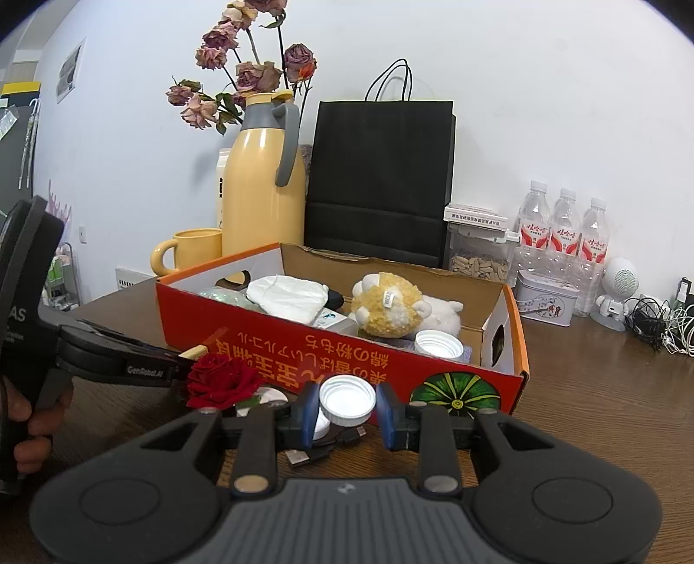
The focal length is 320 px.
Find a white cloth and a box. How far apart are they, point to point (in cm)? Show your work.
White cloth: pixel (290, 298), depth ≈ 29.7 cm
Box: pixel (292, 355), depth ≈ 23.1 cm
Offset in the image plane ≈ 4.6 cm
Depth offset = 29.7 - 23.1 = 6.6 cm
Total distance = √(offset in the image plane² + depth offset²) = √(4.6² + 6.6²) = 8.0 cm
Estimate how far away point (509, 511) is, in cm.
4.4
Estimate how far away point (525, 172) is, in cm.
50.6
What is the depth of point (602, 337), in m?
0.42
